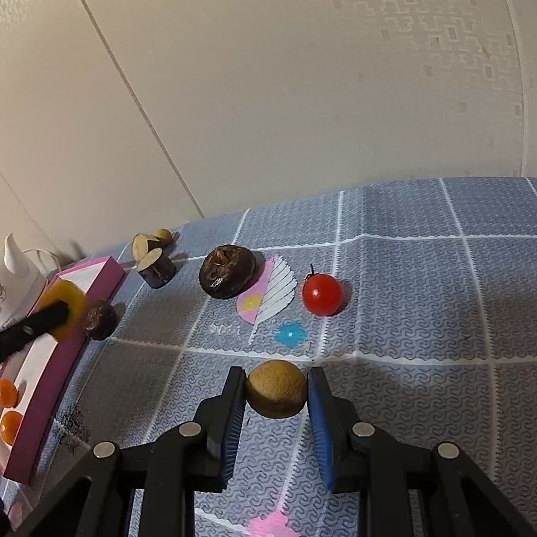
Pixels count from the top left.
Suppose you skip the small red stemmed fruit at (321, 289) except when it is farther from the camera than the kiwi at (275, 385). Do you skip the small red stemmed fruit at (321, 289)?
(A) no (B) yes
A
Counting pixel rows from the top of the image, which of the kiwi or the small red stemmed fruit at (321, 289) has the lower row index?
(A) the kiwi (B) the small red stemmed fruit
B
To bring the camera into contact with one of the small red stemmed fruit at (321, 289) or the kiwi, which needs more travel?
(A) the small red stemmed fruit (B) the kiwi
A
